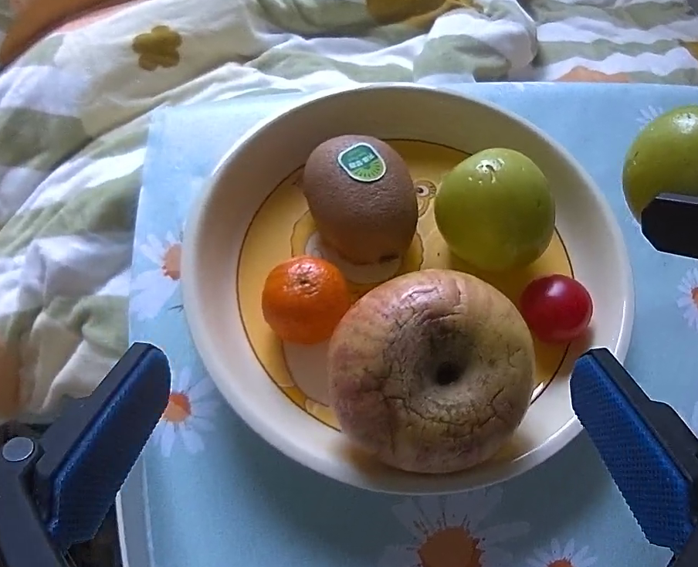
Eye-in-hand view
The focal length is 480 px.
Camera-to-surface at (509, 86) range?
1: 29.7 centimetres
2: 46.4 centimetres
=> 1
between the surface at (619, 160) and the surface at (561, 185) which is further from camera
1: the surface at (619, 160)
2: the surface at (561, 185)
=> 1
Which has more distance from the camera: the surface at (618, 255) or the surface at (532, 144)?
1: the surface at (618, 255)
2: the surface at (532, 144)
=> 2
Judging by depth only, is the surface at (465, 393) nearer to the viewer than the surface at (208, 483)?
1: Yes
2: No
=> 1
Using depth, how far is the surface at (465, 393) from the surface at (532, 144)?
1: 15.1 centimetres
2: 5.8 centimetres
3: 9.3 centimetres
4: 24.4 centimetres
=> 1
